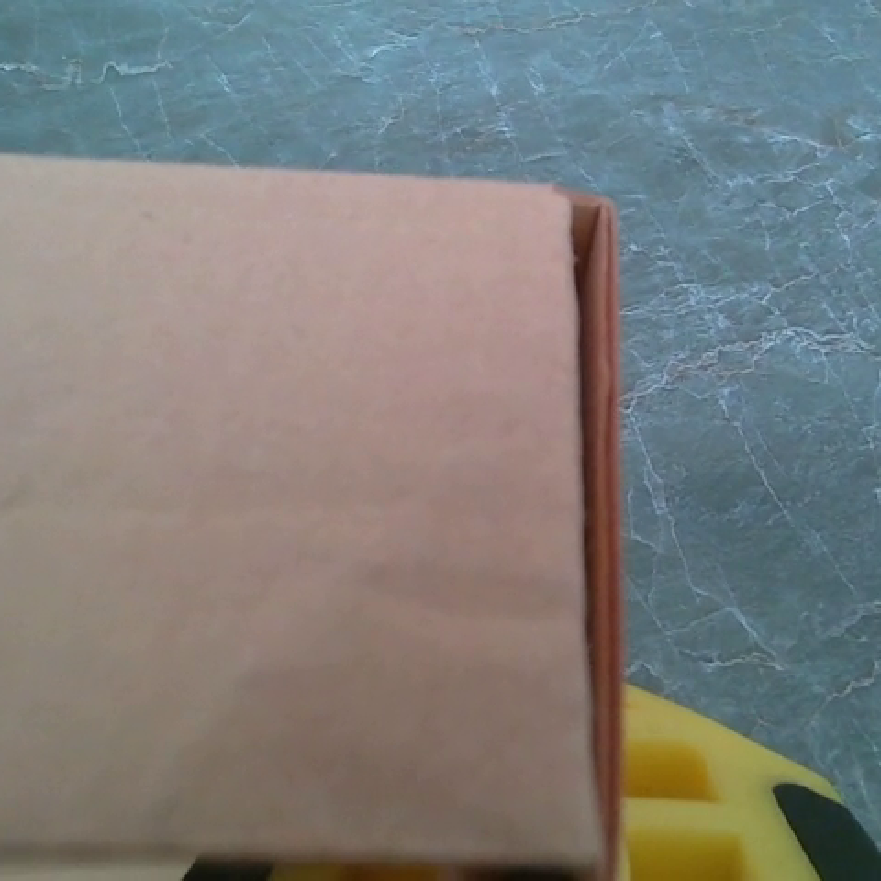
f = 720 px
**To reach the paper box located at x=281, y=423, how far do I go left or right, up or down, forward or back, in cm?**
2.0 cm left, then 4.9 cm up, then 1.9 cm back

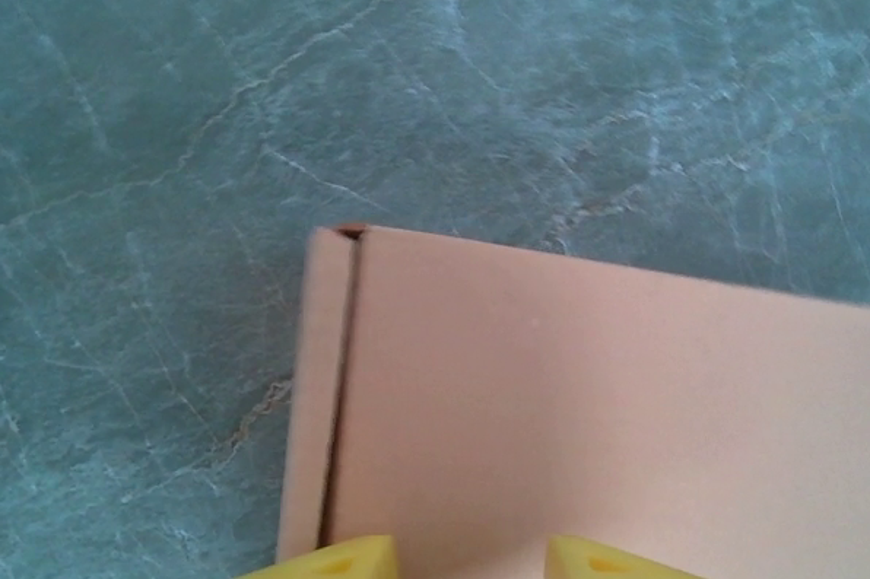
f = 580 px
**To reach the box located at x=498, y=398, how far do I go left or right, up or down, forward or back, in cm?**
0.6 cm right, then 1.3 cm up, then 3.0 cm forward

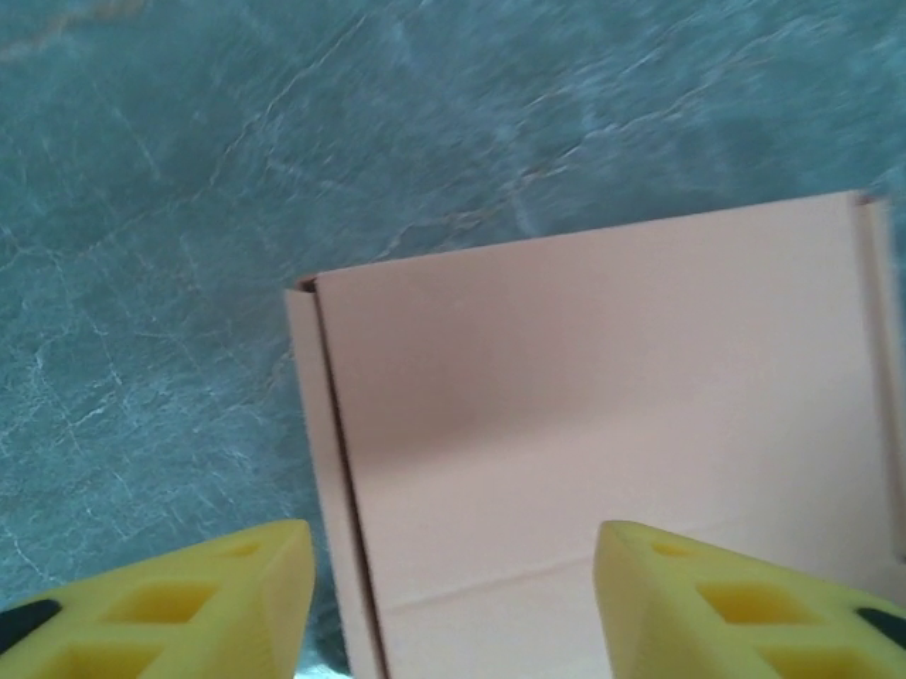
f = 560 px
**To reach the box located at x=687, y=375, how far do I go left or right, up or down, forward or back, in cm?**
5.8 cm right, then 0.4 cm up, then 5.2 cm forward

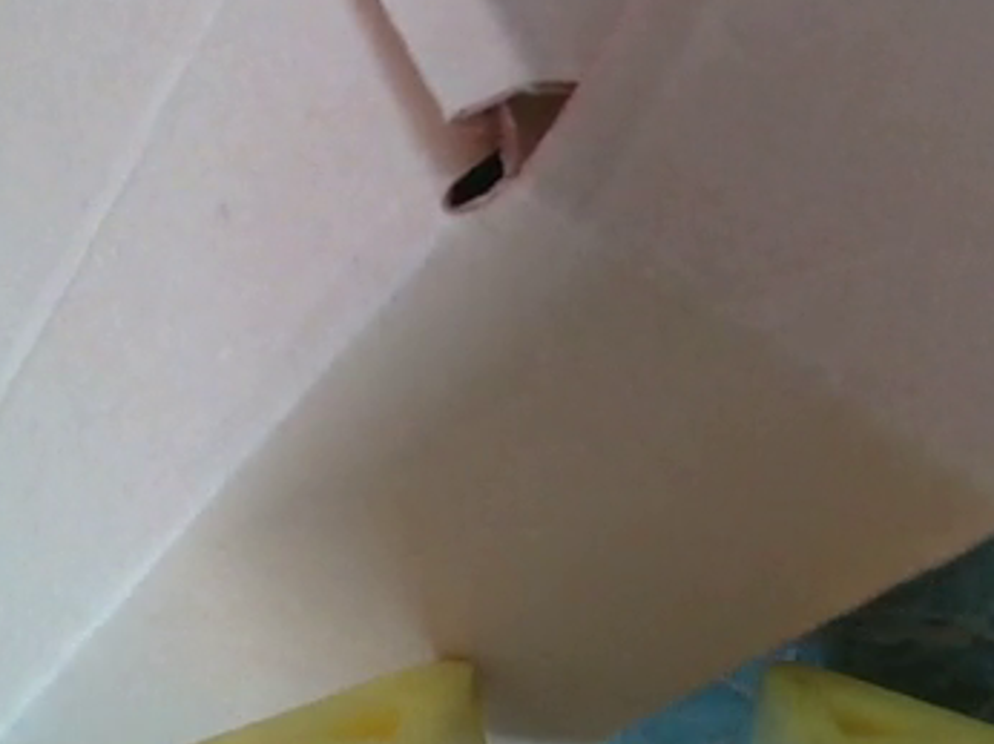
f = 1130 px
**To reach the paper box located at x=228, y=349, how far do I go left or right, up or down, forward or back, in cm?**
2.9 cm left, then 3.3 cm up, then 0.4 cm forward

